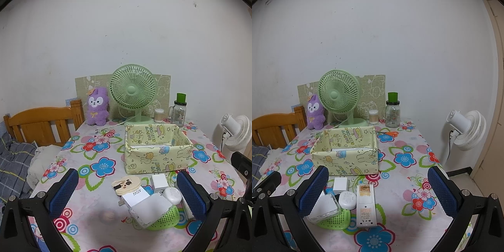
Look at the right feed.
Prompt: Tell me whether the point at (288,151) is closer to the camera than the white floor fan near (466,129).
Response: Yes.

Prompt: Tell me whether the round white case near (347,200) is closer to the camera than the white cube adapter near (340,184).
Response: Yes.

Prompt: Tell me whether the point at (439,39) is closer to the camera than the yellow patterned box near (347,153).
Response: No.

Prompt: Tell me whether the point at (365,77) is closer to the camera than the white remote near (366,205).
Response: No.

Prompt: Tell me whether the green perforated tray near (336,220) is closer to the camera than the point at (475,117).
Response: Yes.

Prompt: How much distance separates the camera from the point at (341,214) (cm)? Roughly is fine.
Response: Approx. 22 cm.

